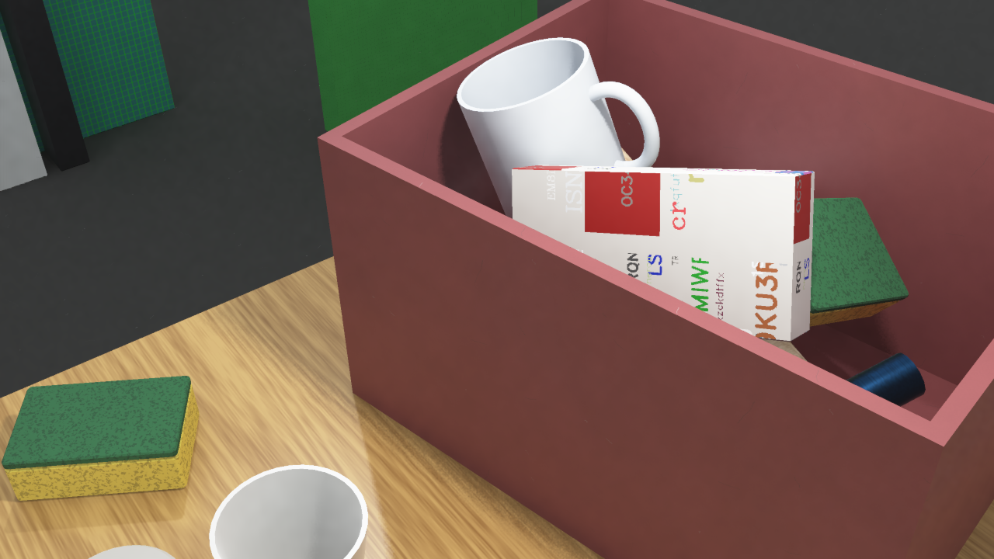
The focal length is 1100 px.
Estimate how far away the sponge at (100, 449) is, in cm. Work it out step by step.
Physical size: about 8.0 cm
Edge pixels: (96, 382), (104, 493)
Size in pixels = sqrt((104 - 96)^2 + (493 - 382)^2) = 111 px
Distance from the camera = focal length * physical size / size in pixels = 1100 * 8.0 / 111 = 79.3 cm
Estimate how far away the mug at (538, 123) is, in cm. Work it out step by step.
Physical size: about 10.6 cm
Edge pixels: (477, 146), (631, 89)
Size in pixels = sqrt((631 - 477)^2 + (146 - 89)^2) = 164 px
Distance from the camera = focal length * physical size / size in pixels = 1100 * 10.6 / 164 = 71.1 cm
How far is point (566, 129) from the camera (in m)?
0.69
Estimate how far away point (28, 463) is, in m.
0.71
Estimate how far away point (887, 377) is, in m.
0.61
